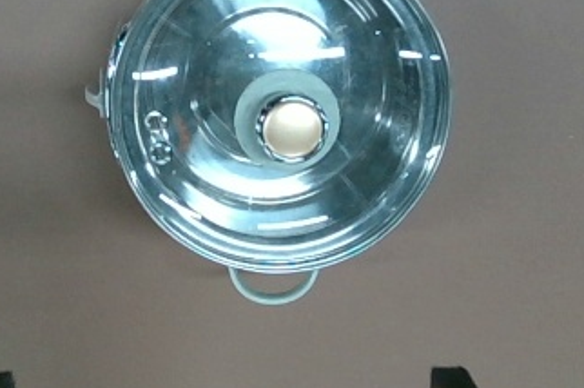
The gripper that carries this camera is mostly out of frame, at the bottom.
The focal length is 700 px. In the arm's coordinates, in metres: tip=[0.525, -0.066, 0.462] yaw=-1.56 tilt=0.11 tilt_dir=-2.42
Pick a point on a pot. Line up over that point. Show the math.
Pot: pixel (272, 100)
Spot straight below the gripper: (215, 95)
Offset right in the image ≈ 0.037 m
Offset up in the image ≈ 0.018 m
Image right, in the arm's axes = (cos(yaw), sin(yaw)) = (cos(-1.56), sin(-1.56)) = (0.011, -1.000)
Image up, in the arm's axes = (-sin(yaw), cos(yaw)) = (1.000, 0.011)
Move = offset right × image right + offset up × image up = 0.037 × (0.011, -1.000) + 0.018 × (1.000, 0.011) = (0.018, -0.037) m
New position = tip + move = (0.525, -0.066) + (0.018, -0.037) = (0.543, -0.103) m
Length of the move = √(0.018² + (-0.037)²) = 0.041 m
Lined up to begin with (within 0.02 m)? 0.041 ≥ 0.02, so no
